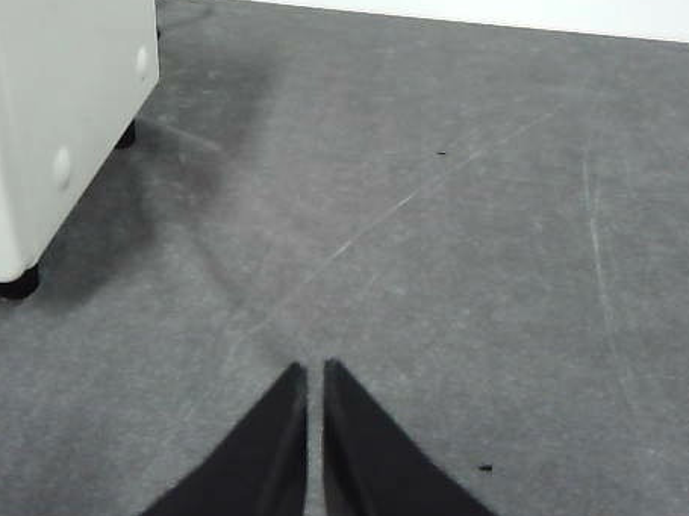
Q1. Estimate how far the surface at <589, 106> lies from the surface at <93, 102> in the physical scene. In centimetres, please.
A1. They're about 38.3 cm apart.

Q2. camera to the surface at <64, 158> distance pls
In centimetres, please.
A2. Looks like 28.4 cm.

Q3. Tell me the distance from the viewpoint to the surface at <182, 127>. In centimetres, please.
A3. Maybe 43.9 cm.

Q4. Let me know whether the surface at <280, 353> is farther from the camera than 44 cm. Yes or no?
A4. No.

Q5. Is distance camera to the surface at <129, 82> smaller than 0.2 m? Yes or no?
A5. No.

